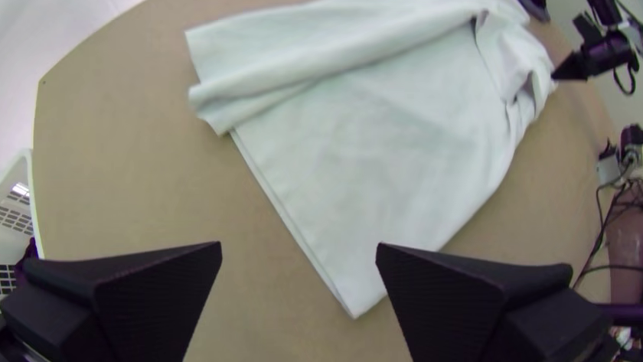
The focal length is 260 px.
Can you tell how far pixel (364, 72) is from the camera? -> I'd estimate 278 mm.
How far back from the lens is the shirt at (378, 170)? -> Around 257 mm.
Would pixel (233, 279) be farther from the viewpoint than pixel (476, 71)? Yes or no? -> No.
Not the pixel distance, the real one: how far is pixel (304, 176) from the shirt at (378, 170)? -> About 73 mm, straight-line.
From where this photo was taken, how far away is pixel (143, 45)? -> 274 mm or so.
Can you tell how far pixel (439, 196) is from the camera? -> The camera is 255 mm from pixel (439, 196).
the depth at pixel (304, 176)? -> Close to 248 mm.
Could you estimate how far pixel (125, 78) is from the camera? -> Roughly 260 mm from the viewpoint.
